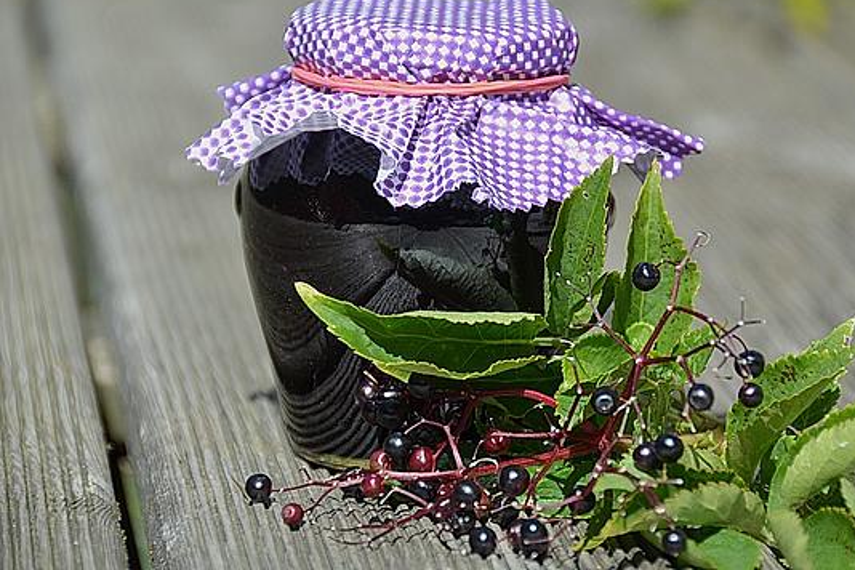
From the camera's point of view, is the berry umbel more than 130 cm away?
no
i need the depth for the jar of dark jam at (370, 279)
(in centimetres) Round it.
63 cm
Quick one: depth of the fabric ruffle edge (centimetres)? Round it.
61 cm
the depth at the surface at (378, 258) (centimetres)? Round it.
62 cm
